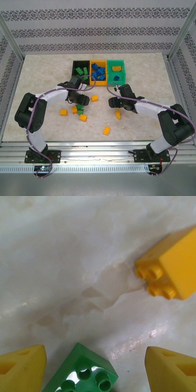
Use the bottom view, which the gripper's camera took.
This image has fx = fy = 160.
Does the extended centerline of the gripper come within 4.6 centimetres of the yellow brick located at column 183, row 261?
no
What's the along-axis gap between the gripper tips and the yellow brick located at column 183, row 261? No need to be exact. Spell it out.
two centimetres
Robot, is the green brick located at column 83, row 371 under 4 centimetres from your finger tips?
yes
